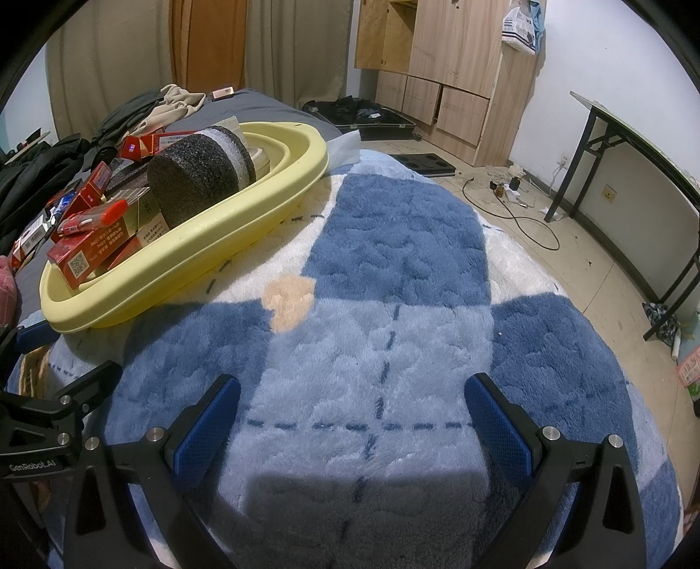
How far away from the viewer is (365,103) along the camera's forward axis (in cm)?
154.2

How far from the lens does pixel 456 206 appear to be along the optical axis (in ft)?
0.539

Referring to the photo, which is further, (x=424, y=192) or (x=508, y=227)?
(x=508, y=227)

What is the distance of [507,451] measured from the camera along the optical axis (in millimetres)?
66

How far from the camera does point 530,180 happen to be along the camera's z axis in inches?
56.48

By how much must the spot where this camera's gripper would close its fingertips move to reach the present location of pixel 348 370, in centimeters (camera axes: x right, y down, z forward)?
(-0.2, -1.6, -2.9)

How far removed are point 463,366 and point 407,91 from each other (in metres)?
2.196

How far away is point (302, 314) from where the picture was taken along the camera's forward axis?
0.376ft

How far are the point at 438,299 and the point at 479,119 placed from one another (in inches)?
69.75

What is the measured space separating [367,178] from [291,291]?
0.116 m

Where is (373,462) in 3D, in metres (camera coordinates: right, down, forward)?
(0.007, 0.048, 0.080)

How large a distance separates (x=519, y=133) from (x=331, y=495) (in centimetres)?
217.5

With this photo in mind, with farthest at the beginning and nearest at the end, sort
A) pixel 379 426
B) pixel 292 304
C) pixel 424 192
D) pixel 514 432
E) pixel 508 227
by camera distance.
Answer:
pixel 508 227 > pixel 424 192 > pixel 292 304 > pixel 379 426 > pixel 514 432

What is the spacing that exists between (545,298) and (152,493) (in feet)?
0.571

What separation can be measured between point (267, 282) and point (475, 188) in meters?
1.471

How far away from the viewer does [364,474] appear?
77 mm

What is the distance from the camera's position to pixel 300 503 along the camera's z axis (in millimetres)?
71

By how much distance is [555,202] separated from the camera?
108.0 centimetres

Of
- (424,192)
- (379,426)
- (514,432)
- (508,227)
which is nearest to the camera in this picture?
(514,432)

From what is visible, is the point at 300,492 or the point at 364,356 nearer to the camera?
the point at 300,492

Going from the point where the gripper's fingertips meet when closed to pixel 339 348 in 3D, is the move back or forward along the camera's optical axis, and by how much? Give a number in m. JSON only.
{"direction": "back", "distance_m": 0.024}

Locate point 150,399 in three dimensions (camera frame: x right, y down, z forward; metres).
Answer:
(-0.086, 0.036, 0.090)

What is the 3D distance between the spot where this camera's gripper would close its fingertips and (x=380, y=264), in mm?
63

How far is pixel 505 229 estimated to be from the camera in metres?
1.041

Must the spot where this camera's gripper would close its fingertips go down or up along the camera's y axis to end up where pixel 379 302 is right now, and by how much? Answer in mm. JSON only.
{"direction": "up", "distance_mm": 43}

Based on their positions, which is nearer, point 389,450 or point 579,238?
point 389,450

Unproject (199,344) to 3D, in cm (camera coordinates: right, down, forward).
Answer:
(-6.6, 1.2, 10.6)
